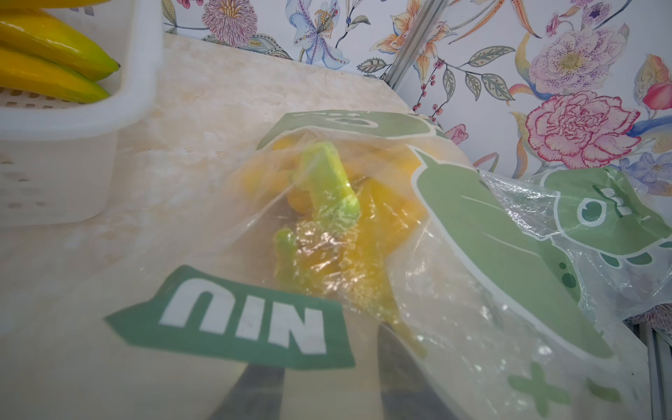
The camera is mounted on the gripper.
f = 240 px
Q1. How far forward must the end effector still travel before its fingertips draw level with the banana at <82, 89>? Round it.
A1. Approx. 14 cm.

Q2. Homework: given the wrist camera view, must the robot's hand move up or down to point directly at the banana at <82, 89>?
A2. Direction: up.

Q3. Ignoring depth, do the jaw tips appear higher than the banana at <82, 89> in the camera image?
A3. No.

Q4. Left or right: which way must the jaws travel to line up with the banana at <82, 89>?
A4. I'd say left.

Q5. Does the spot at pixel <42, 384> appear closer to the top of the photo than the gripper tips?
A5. No.

